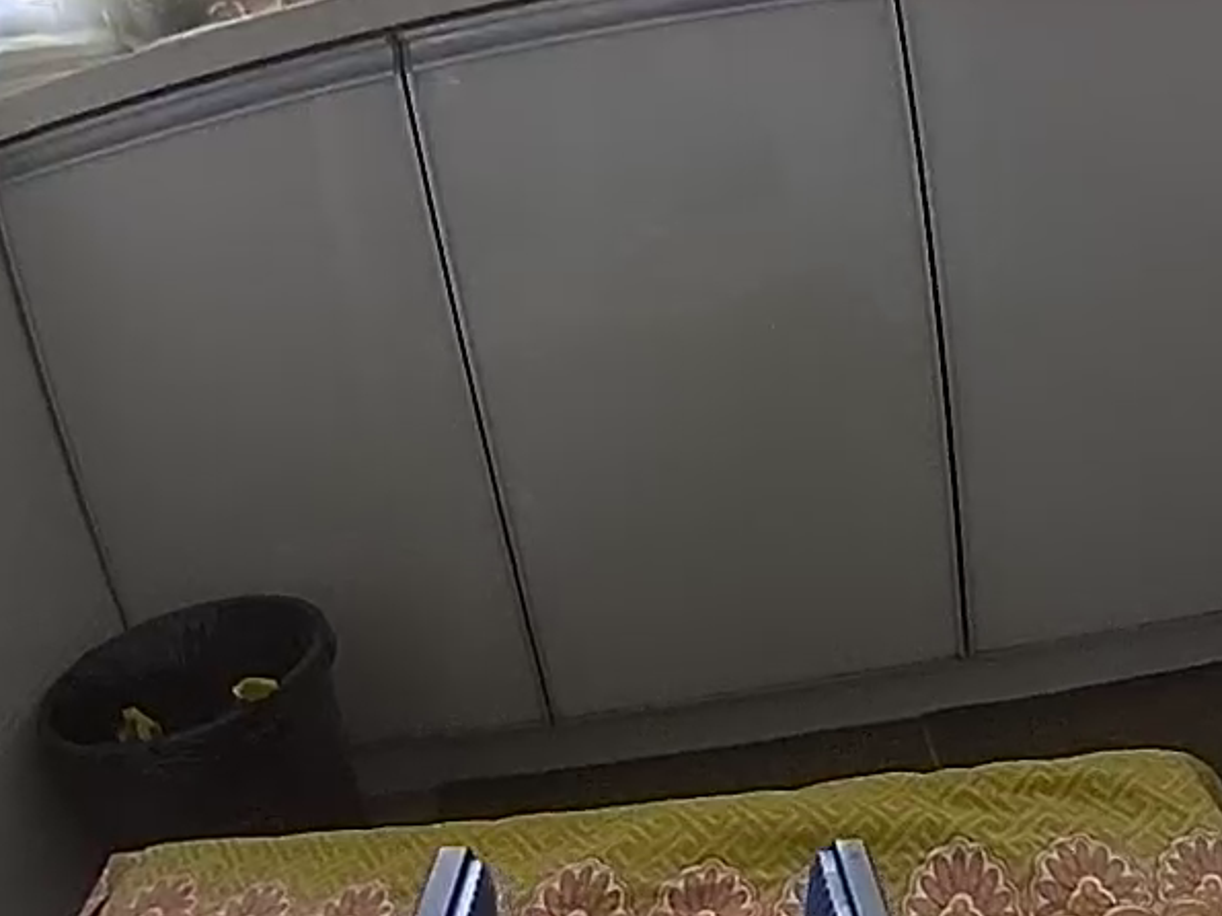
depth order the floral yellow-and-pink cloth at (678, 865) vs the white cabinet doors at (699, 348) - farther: The white cabinet doors
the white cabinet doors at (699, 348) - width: 39 cm
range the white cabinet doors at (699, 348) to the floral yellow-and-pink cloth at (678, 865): 55 cm
